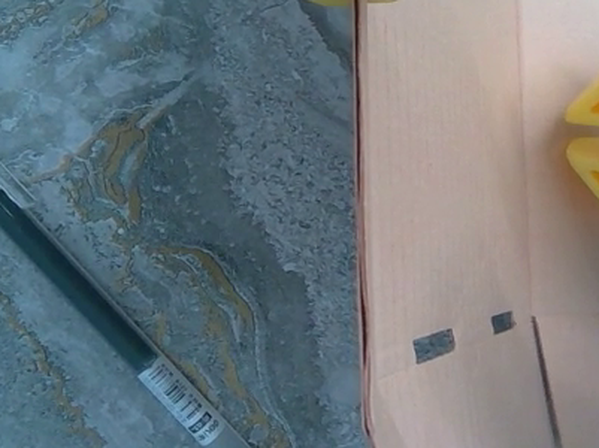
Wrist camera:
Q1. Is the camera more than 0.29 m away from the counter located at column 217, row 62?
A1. Nope

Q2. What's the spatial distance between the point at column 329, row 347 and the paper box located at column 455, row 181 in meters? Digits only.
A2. 0.062

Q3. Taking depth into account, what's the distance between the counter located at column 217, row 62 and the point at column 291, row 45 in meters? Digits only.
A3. 0.023

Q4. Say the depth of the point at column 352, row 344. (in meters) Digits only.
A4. 0.178

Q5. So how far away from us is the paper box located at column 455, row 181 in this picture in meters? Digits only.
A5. 0.160

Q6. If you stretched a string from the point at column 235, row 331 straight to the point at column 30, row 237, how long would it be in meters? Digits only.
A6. 0.060

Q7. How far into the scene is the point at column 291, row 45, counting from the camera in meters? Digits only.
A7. 0.179

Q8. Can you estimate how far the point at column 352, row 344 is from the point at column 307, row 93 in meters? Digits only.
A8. 0.078

